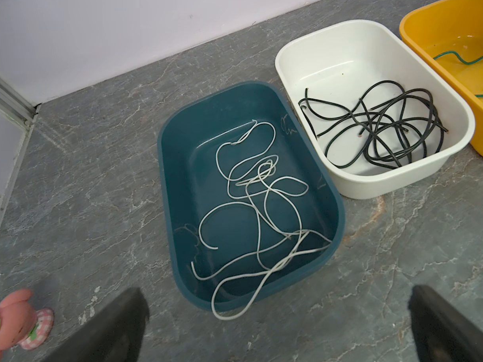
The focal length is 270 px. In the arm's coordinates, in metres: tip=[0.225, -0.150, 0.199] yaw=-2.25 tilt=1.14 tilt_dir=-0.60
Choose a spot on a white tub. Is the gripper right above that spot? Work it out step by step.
White tub: pixel (346, 43)
Spot straight below the gripper: (302, 350)
Offset right in the image ≈ 0.102 m
Offset up in the image ≈ 0.362 m
Image right, in the arm's axes = (cos(yaw), sin(yaw)) = (cos(-2.25), sin(-2.25)) = (-0.628, -0.778)
Image up, in the arm's axes = (-sin(yaw), cos(yaw)) = (0.778, -0.628)
Move = offset right × image right + offset up × image up = 0.102 × (-0.628, -0.778) + 0.362 × (0.778, -0.628) = (0.218, -0.307) m
Target = tip + move = (0.225, -0.150) + (0.218, -0.307) = (0.443, -0.457) m
Distance to move = √(0.218² + (-0.307)²) = 0.377 m
Lined up (within 0.02 m)? 0.377 ≥ 0.02, so no
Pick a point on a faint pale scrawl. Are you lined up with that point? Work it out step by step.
Faint pale scrawl: pixel (289, 129)
Spot straight below the gripper: (302, 350)
Offset right in the image ≈ 0.004 m
Offset up in the image ≈ 0.206 m
Image right, in the arm's axes = (cos(yaw), sin(yaw)) = (cos(-2.25), sin(-2.25)) = (-0.628, -0.778)
Image up, in the arm's axes = (-sin(yaw), cos(yaw)) = (0.778, -0.628)
Move = offset right × image right + offset up × image up = 0.004 × (-0.628, -0.778) + 0.206 × (0.778, -0.628) = (0.158, -0.132) m
Target = tip + move = (0.225, -0.150) + (0.158, -0.132) = (0.383, -0.282) m
Distance to move = √(0.158² + (-0.132)²) = 0.206 m
Lined up (within 0.02 m)? 0.206 ≥ 0.02, so no
